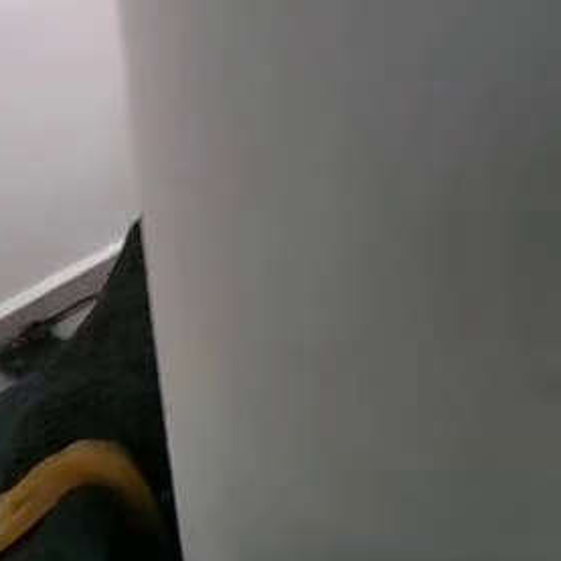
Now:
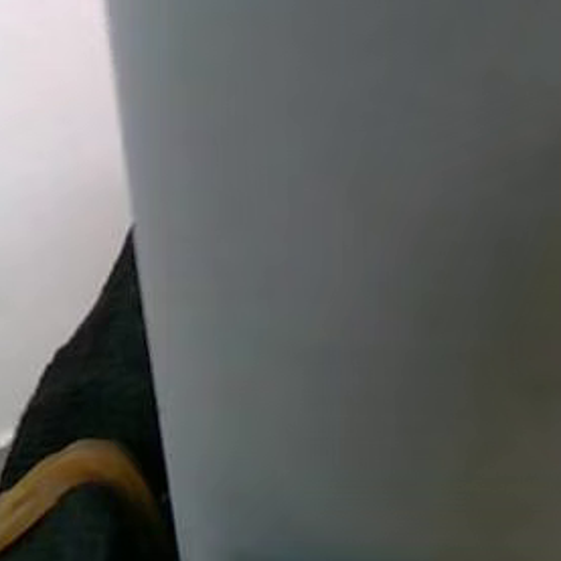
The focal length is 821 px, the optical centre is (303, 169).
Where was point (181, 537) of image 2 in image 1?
moved
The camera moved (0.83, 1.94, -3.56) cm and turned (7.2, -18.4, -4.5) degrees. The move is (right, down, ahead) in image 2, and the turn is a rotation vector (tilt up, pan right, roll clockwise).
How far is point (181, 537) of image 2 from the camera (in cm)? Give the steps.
Match in image 1: it moved, so can't triangulate
Depth by eye ≈ 7.2 cm
